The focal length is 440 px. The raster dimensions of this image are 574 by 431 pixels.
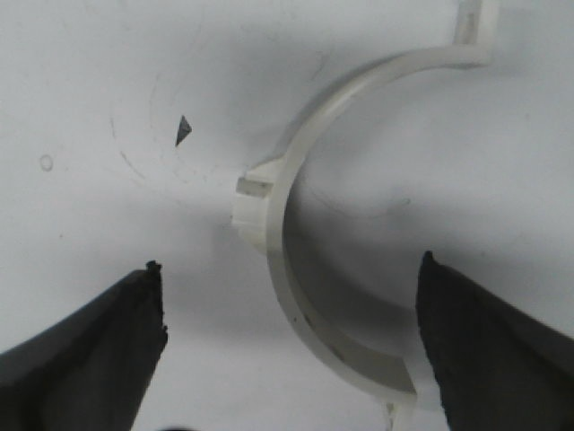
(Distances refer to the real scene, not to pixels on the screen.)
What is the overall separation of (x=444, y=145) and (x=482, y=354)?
0.086 meters

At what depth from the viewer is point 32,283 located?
0.559 ft

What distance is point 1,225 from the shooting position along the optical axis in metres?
0.166

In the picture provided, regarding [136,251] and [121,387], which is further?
[136,251]

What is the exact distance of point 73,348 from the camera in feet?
0.258

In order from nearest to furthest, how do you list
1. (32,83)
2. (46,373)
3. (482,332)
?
1. (46,373)
2. (482,332)
3. (32,83)

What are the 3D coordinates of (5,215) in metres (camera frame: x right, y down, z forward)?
(-0.105, 0.007, 0.165)

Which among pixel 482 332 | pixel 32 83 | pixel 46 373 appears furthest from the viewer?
pixel 32 83

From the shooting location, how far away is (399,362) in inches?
6.89

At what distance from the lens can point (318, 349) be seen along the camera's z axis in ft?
0.515

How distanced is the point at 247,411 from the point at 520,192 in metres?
0.136

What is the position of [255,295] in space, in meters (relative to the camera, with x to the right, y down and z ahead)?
(-0.013, 0.039, 0.171)

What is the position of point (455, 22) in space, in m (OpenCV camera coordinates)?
(0.057, -0.059, 0.152)

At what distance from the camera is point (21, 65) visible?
0.156 meters

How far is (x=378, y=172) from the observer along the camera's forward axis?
0.162 metres

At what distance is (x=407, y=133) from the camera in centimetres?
15.9

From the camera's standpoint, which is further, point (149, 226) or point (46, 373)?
point (149, 226)

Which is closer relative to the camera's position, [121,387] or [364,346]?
[121,387]

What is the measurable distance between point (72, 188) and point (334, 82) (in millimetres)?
103

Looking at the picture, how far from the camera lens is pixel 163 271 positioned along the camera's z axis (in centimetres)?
16.9

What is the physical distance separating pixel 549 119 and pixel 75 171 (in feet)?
0.563

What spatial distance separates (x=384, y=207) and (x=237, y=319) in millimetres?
71
